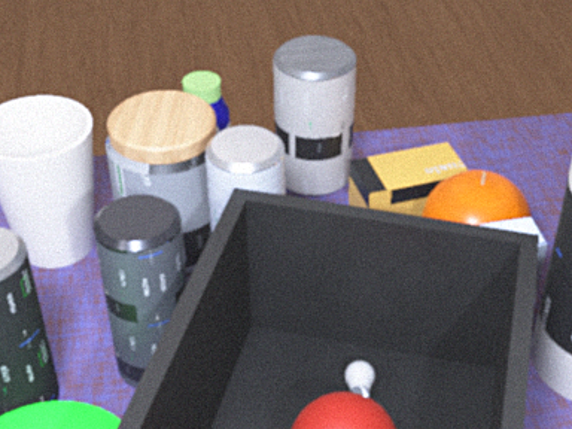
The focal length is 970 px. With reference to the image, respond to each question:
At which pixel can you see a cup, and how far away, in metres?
(42, 183), 0.699 metres

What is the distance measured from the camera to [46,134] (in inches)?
29.91

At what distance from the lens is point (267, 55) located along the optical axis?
2.47m

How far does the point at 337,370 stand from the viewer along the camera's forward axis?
0.67 meters

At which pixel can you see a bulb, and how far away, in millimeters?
(359, 377), 645 millimeters

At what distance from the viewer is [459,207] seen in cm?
70.3

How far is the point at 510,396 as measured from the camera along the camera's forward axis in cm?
50.4

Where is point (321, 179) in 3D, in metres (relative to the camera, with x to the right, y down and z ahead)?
(0.029, -0.029, 0.812)

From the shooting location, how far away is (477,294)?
2.077 ft

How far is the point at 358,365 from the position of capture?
650mm

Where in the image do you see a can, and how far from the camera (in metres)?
(315, 112), 0.769 metres

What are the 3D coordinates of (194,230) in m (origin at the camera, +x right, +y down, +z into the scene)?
(-0.067, 0.012, 0.725)

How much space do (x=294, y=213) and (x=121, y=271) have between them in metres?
0.12

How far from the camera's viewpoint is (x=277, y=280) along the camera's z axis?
0.67 m

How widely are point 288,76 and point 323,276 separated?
0.18 meters
